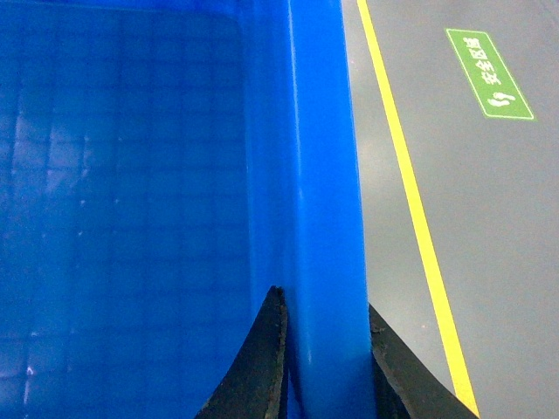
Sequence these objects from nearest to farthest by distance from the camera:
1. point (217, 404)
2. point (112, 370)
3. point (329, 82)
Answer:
point (217, 404), point (329, 82), point (112, 370)

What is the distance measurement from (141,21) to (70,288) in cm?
20.7

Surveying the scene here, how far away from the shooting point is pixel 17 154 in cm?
22.7

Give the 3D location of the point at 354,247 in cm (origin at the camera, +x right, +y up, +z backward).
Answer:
(1.5, -0.7, -7.7)

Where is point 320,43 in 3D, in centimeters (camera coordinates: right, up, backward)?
(0.9, 4.3, -8.7)

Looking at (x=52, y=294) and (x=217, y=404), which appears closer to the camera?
(x=217, y=404)

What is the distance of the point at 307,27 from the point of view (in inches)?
3.48

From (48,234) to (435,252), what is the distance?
1.329 metres

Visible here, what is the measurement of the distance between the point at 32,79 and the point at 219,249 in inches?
6.88

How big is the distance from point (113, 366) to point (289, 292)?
0.578 ft

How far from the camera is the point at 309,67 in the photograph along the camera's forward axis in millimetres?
84

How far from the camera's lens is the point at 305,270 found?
0.076 metres

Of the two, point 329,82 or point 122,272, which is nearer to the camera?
point 329,82

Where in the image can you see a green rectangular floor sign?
[489,74]

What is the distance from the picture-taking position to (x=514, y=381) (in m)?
1.185

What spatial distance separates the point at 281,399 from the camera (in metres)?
0.064

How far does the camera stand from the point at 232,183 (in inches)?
9.49

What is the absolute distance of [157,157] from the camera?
239 millimetres
